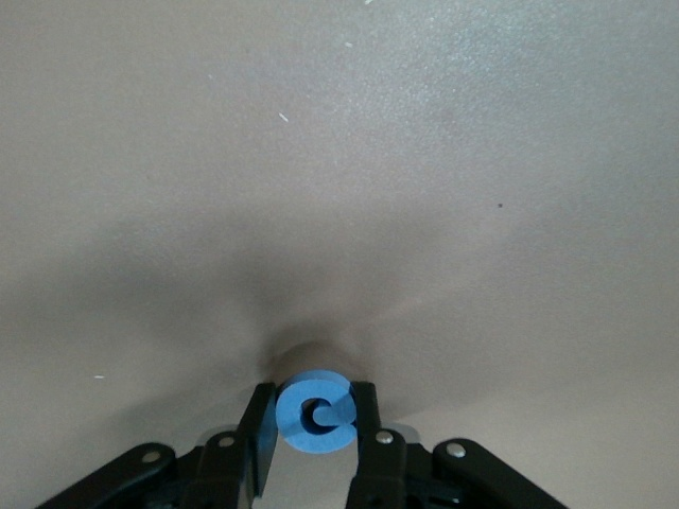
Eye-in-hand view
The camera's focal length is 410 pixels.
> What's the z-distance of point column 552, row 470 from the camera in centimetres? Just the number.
16.6
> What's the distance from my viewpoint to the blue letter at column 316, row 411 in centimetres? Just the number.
14.9
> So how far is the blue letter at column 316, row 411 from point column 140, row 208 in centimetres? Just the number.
9.7
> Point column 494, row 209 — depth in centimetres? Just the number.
14.5
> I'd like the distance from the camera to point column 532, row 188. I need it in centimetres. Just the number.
14.4
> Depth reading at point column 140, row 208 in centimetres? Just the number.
14.5
